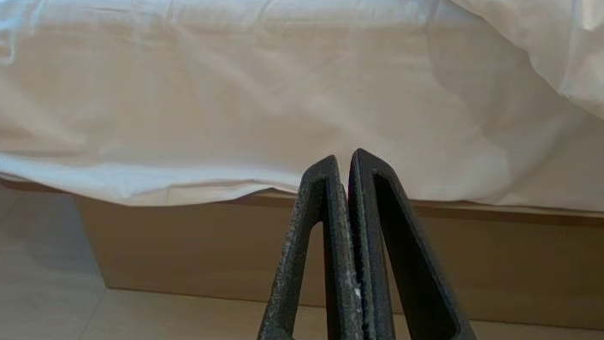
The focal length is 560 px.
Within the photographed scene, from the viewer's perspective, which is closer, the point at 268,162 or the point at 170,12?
the point at 170,12

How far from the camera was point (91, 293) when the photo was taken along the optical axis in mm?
999

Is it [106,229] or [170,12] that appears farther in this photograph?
[106,229]

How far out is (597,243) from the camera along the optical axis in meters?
0.780

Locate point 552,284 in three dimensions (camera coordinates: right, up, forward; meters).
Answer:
(0.385, -0.177, 0.849)

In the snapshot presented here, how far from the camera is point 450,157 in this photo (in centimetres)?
66.0

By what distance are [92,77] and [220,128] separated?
17.3cm

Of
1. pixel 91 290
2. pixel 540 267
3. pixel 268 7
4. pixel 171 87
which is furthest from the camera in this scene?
pixel 91 290

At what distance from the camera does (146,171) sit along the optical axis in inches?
29.09

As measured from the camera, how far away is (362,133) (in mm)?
661

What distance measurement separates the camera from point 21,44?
692 mm

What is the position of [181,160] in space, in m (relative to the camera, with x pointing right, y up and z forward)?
(-0.156, 0.012, 0.728)

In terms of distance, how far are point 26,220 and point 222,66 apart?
0.740 m

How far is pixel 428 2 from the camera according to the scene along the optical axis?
0.604 meters

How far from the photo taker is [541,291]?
86.0 cm

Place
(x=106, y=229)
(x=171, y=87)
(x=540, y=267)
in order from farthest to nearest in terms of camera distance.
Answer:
(x=106, y=229), (x=540, y=267), (x=171, y=87)

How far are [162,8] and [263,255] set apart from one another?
420 mm

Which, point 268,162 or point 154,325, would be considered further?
point 154,325

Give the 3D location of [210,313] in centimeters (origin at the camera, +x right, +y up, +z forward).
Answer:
(-15.9, -25.0, 95.6)

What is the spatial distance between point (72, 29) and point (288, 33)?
26.5 centimetres

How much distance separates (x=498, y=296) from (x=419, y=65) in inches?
17.77

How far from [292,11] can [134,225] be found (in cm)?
46.1

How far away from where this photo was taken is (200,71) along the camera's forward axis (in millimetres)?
663
